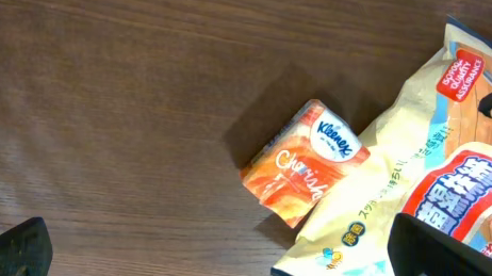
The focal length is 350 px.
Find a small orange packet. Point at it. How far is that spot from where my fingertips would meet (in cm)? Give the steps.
Where the fingertips would meet: pixel (218, 234), depth: about 9.5 cm
Small orange packet: pixel (314, 152), depth: about 22.5 cm
Ahead = object depth - fingertip depth = 22.5 - 9.5 = 13.0 cm
Right of the fingertips: about 6.1 cm
Down from the fingertips: about -0.7 cm
Distance = sqrt(ahead^2 + right^2 + down^2) = sqrt(13.0^2 + 6.1^2 + (-0.7)^2) = 14.4 cm
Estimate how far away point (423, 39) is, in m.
0.24
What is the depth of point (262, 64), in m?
0.24
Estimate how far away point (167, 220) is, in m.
0.26
